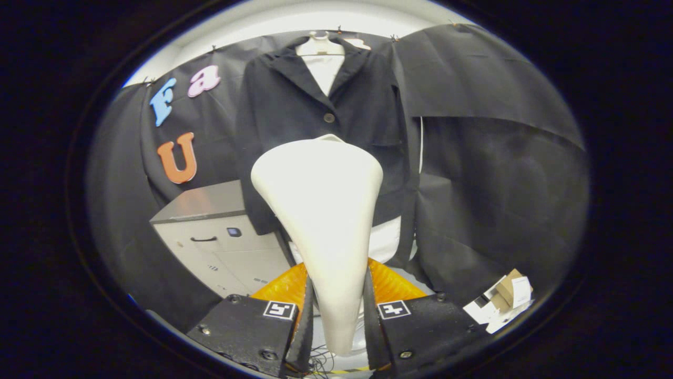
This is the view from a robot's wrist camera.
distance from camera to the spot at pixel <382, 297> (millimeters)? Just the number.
80

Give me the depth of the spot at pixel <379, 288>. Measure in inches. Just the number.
3.6

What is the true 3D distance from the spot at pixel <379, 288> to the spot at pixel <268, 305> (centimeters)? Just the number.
6.9

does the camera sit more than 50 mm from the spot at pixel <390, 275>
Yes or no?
yes

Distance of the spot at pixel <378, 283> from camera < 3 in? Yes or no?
no

